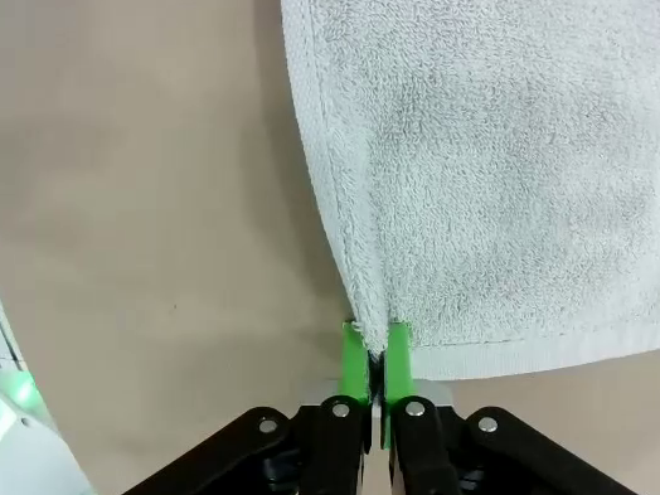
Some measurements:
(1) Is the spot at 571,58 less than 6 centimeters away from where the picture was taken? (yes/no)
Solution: No
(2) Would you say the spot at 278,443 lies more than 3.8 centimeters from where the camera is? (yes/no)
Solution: Yes
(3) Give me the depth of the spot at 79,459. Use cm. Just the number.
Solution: 19.6
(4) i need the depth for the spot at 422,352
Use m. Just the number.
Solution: 0.143
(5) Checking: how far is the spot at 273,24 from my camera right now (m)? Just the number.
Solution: 0.114
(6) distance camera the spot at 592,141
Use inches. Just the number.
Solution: 4.3
